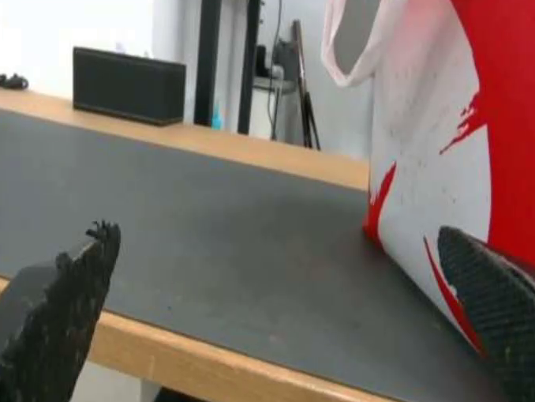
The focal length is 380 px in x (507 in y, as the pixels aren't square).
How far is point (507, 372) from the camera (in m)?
0.095
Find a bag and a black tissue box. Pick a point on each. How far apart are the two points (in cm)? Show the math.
Bag: pixel (494, 54), depth ≈ 18.8 cm
Black tissue box: pixel (142, 89), depth ≈ 76.7 cm
Gap across the image ≈ 36.9 cm
Depth gap = 76.7 - 18.8 = 57.9 cm
Total distance = √(gap across the image² + depth gap²) = √(36.9² + 57.9²) = 68.7 cm
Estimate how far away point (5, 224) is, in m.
0.322
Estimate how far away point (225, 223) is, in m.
0.392
